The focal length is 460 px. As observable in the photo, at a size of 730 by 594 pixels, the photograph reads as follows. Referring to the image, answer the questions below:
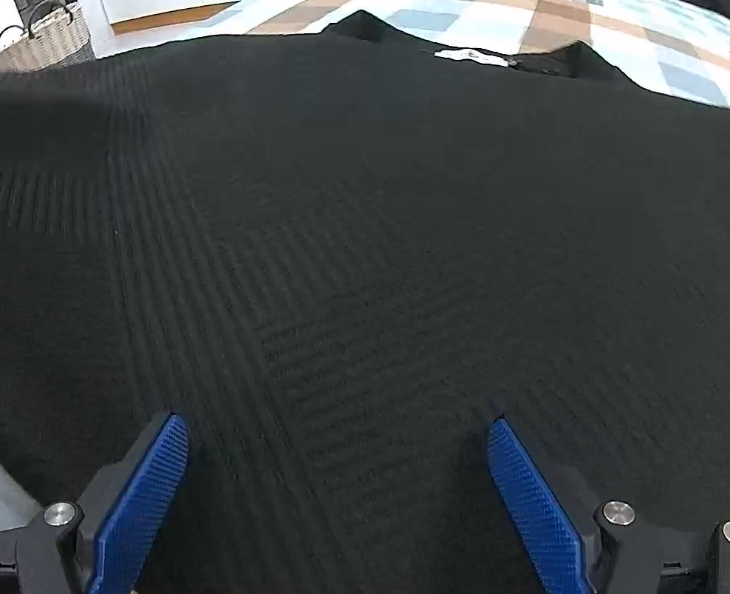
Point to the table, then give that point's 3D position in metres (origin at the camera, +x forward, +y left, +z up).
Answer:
(598,16), at (0.381, -0.261, 0.305)

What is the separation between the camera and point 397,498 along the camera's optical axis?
0.104 meters

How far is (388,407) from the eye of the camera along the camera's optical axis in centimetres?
12.0

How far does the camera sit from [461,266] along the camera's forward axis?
0.492 feet

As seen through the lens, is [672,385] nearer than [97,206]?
Yes

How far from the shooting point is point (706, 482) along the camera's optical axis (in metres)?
0.097

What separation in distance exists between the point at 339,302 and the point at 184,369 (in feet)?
0.170

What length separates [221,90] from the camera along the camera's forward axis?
0.758ft

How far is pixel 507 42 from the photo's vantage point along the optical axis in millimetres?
308

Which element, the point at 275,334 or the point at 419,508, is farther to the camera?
the point at 275,334

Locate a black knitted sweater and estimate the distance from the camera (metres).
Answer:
(391,254), 0.154 metres

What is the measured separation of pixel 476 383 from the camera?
12.3cm

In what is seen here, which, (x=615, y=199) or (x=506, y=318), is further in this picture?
(x=615, y=199)

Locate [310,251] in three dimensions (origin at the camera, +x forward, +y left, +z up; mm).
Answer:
(155, 18, 16)

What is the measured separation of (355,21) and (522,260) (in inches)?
10.17

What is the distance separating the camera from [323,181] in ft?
0.588

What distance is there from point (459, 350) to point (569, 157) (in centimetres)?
11.9

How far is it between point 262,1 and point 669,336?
52.8 centimetres

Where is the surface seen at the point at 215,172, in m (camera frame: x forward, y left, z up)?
(0.185, 0.064, 0.054)
